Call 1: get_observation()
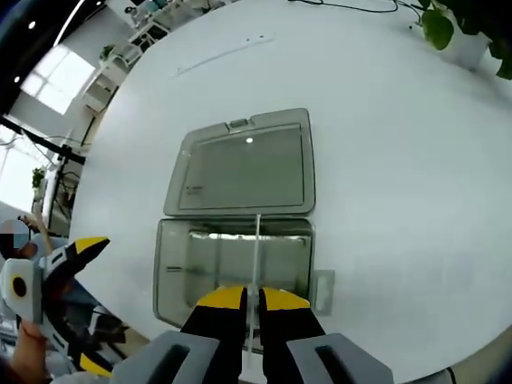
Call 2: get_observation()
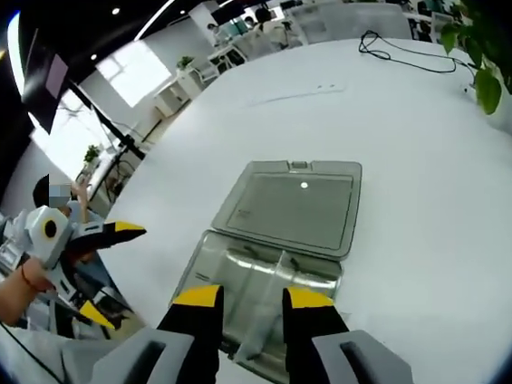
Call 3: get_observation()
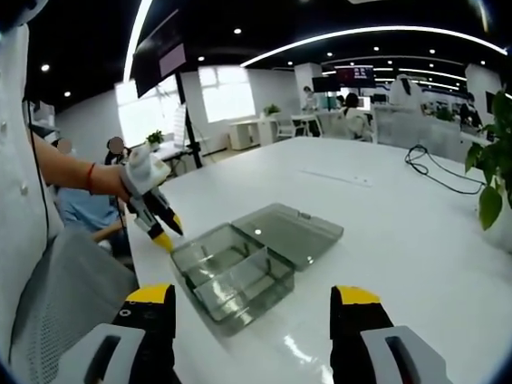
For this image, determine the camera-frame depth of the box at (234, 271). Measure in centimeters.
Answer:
22.6 centimetres
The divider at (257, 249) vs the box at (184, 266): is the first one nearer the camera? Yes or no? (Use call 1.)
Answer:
yes
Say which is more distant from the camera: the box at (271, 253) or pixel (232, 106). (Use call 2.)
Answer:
pixel (232, 106)
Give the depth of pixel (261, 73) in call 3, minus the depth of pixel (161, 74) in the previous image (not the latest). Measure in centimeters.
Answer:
133.3 centimetres
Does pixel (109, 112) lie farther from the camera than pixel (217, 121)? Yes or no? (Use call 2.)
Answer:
yes
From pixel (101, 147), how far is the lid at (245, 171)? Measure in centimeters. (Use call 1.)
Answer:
58.3 centimetres
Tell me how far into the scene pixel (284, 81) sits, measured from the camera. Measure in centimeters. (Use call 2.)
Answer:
51.9 centimetres
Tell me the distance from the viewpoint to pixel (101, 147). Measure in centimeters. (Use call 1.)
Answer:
47.3 centimetres
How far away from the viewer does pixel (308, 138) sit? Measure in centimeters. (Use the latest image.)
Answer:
128.0 centimetres
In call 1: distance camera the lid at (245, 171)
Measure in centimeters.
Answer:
20.0 centimetres
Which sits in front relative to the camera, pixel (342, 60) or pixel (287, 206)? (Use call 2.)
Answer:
pixel (287, 206)
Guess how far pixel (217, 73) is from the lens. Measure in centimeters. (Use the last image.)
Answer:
482.2 centimetres
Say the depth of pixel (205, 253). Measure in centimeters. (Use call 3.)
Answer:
31.2 centimetres
